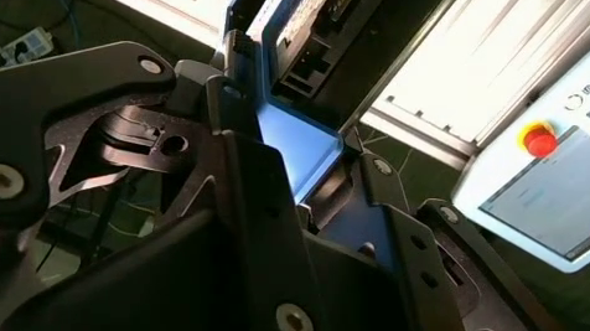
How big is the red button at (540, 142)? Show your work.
Physical span ≈ 3.1 cm
Edges: (529, 131), (551, 153)
Apparent span = √((551 − 529)² + (153 − 131)²) = 31 px
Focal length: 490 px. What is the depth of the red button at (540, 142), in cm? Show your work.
Depth = focal length × physical span ÷ apparent span = 490 × 3.1 ÷ 31 = 49.0 cm
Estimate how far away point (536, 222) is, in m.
0.580
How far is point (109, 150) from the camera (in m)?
0.107
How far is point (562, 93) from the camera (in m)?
0.492
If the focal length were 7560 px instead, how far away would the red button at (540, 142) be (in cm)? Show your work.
Depth = focal length × physical span ÷ apparent span = 7560 × 3.1 ÷ 31 = 756.0 cm
